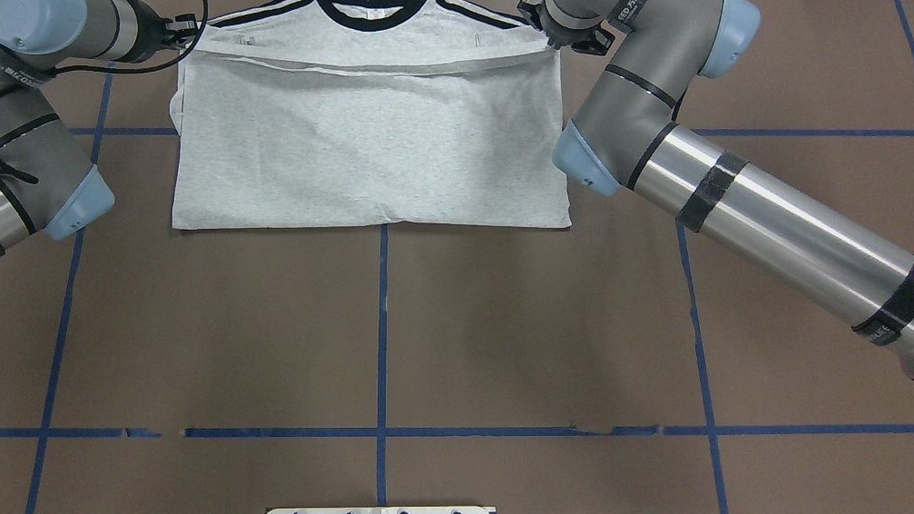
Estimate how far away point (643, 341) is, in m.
0.80
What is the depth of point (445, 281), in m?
0.82
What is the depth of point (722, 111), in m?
0.92
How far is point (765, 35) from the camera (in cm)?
96.7
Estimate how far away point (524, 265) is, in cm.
83.0
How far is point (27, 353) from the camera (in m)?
0.79
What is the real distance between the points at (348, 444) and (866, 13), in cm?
99.9
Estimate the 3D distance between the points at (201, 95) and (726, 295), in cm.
75.4
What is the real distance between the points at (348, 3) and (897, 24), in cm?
84.4
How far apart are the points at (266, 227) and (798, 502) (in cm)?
72.3
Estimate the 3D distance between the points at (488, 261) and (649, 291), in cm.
21.0
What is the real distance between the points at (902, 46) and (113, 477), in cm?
124.9
